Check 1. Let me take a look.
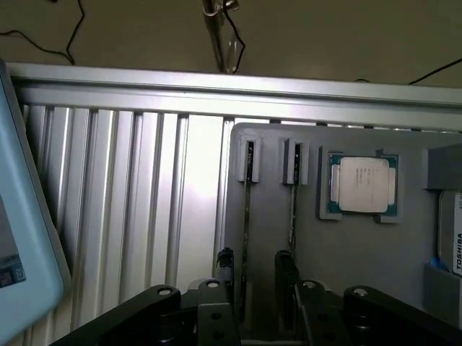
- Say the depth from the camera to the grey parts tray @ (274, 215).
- 23.1 cm.
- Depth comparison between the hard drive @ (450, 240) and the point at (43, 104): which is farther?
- The point at (43, 104).
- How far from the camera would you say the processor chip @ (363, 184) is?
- 21.6 cm.
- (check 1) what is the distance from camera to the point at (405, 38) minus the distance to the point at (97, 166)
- 82.8 cm.
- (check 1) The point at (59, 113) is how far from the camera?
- 24.4 cm.
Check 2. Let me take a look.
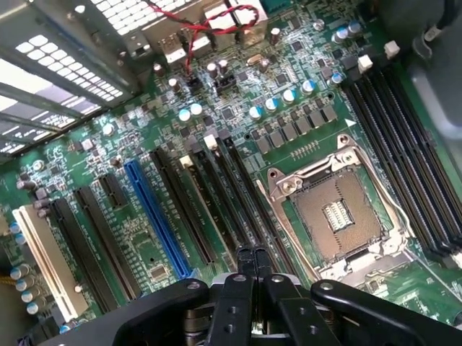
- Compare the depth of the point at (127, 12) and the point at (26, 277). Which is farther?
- The point at (26, 277).
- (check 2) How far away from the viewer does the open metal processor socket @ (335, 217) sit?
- 20.3 cm.
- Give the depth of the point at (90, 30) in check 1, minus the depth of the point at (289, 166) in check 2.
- 91.8 cm.
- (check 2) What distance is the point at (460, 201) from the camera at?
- 19.8 cm.
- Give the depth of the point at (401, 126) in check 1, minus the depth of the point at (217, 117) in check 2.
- 3.2 cm.
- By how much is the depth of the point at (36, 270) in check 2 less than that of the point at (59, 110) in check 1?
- 3.8 cm.
